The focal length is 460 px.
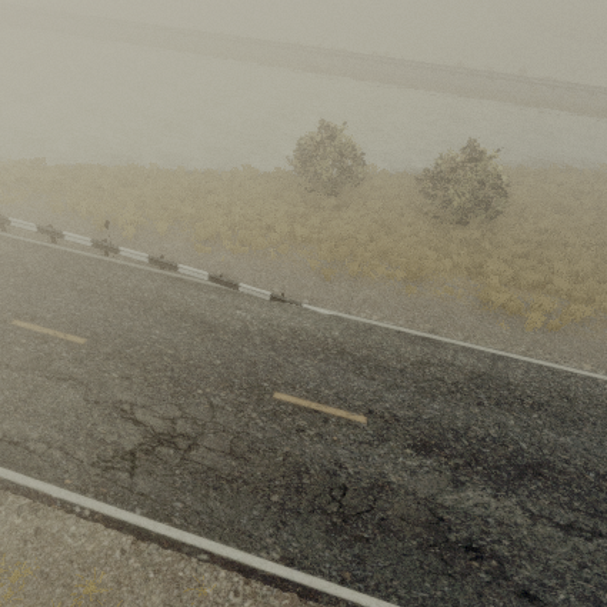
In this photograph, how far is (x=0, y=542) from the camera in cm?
803

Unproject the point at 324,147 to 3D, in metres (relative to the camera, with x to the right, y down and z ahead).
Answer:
(0.78, -6.05, 17.93)

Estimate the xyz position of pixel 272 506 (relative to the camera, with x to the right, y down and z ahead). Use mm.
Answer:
(-642, 3988, 8918)

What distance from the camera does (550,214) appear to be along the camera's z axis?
20.0 metres

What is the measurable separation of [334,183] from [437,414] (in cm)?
1088

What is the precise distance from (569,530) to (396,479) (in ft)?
11.0

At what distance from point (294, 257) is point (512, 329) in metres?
7.23

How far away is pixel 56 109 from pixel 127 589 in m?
27.9

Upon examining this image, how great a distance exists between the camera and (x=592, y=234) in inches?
754

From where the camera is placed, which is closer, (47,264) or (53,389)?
(53,389)

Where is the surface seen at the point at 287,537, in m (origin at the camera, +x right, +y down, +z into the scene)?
(-0.32, 4.40, 8.53)

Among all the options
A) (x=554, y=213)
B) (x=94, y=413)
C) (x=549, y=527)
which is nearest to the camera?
(x=549, y=527)

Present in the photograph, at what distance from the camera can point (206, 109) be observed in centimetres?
2864

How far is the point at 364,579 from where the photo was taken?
8.16 metres

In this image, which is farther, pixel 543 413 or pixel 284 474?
pixel 543 413

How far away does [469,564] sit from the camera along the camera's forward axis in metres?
8.52

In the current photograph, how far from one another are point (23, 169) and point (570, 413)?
69.7 ft

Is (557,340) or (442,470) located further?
(557,340)

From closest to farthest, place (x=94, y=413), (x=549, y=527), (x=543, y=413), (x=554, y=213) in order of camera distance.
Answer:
(x=549, y=527), (x=94, y=413), (x=543, y=413), (x=554, y=213)

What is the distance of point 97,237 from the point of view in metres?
15.8

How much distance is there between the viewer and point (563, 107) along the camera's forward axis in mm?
33670
